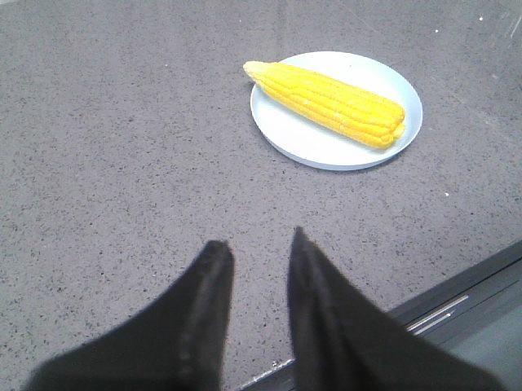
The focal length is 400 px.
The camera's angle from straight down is 36 deg.
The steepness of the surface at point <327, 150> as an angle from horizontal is 3 deg.
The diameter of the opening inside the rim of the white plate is 7 in.
